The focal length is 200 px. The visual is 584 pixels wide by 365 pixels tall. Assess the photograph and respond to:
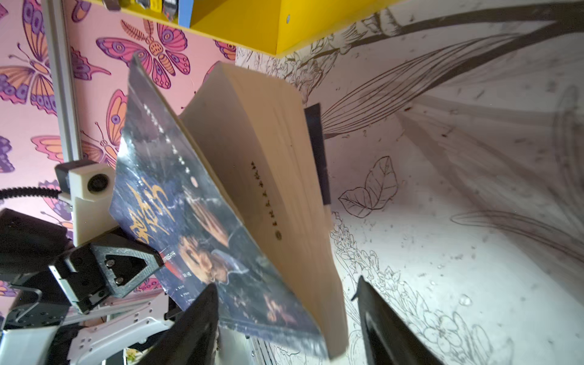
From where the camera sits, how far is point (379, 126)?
167 millimetres

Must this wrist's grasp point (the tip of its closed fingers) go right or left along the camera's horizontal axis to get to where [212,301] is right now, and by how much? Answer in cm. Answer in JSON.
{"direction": "left", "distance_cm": 3.0}

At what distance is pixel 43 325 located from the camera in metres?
0.28

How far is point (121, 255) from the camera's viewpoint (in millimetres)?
222

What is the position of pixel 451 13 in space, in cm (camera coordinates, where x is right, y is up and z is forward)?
(9.9, 9.2, 12.3)

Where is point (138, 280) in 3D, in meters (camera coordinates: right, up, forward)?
(-0.157, -0.102, 0.217)

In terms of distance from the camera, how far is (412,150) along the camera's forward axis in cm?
14.3

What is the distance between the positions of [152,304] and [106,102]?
19.24 inches

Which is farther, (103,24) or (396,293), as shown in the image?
(103,24)

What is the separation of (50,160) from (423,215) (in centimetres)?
80.8

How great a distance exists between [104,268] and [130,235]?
41 millimetres

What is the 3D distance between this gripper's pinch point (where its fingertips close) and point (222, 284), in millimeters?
52

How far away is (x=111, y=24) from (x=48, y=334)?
0.61m

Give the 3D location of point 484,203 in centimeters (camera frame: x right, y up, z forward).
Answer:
(10.6, -1.3, 10.9)

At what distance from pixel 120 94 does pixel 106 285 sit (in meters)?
0.52

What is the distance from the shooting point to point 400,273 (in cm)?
15.1

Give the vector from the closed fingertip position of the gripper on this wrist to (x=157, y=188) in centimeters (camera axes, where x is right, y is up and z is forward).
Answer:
(-8.0, 4.4, 3.4)

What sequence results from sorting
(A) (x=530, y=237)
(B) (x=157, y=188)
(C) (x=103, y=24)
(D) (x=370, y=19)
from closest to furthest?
(A) (x=530, y=237), (B) (x=157, y=188), (D) (x=370, y=19), (C) (x=103, y=24)

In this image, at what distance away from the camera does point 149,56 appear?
551mm

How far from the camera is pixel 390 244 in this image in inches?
6.20

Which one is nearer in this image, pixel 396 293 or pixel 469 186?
pixel 469 186

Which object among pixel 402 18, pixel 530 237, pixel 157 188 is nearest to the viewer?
pixel 530 237

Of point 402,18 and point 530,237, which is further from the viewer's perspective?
point 402,18

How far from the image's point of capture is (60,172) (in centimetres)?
20.8

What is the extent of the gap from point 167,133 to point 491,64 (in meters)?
0.17

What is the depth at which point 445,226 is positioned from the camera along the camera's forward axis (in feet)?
0.41

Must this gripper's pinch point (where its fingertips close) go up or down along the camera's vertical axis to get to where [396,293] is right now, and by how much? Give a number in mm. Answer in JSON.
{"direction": "down", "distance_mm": 30}
